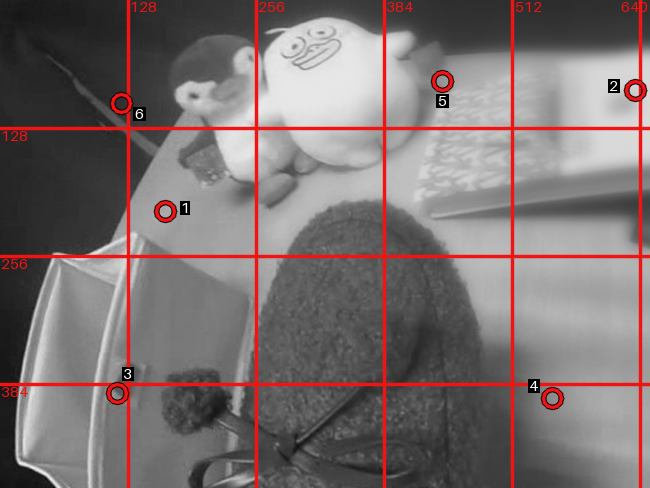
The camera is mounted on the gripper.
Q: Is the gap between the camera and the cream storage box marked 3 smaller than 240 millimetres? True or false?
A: False.
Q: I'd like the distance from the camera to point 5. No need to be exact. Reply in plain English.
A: Somewhere near 527 millimetres.
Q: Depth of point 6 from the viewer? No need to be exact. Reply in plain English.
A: It's about 952 millimetres away.
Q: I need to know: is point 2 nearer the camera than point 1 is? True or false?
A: True.
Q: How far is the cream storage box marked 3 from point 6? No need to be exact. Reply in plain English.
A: It comes to 904 millimetres.
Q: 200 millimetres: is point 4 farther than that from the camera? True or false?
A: True.
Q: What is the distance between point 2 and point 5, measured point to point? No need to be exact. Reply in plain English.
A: ~278 millimetres
